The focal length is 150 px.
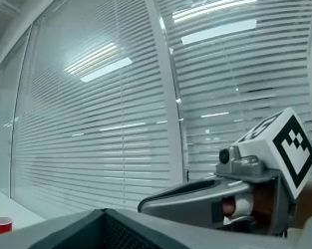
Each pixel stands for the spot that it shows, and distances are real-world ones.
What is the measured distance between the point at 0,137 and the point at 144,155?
138.1 cm

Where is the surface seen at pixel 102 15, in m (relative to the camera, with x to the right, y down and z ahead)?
(-0.240, -0.590, 0.676)

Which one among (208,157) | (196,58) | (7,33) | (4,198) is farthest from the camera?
(7,33)

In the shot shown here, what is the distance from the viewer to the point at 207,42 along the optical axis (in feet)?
1.620

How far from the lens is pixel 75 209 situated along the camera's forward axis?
50.6cm

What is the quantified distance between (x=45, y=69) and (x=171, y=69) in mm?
816

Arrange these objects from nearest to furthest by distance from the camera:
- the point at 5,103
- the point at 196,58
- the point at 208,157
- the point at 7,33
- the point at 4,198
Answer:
the point at 208,157 → the point at 196,58 → the point at 4,198 → the point at 5,103 → the point at 7,33

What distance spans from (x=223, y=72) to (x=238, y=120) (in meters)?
0.150

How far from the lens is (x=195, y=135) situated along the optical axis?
0.460m

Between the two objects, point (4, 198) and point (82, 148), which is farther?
point (4, 198)

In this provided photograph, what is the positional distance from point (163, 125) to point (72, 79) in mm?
517

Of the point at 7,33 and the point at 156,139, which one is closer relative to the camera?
the point at 156,139

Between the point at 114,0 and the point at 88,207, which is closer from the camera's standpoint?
the point at 88,207

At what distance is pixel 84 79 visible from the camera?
2.064 ft

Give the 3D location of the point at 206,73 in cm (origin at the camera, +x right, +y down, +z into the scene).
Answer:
(16.2, -15.4, 48.1)

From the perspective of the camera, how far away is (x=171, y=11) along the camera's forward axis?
0.554 m

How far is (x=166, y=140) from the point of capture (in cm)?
47.2

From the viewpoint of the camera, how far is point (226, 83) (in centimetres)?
46.0

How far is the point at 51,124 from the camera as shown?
64.8cm

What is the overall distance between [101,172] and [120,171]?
0.270 feet

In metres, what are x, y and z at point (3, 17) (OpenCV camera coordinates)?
(-2.475, -2.098, 1.462)

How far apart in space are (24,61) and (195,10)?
4.422 feet

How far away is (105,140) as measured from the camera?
537 millimetres
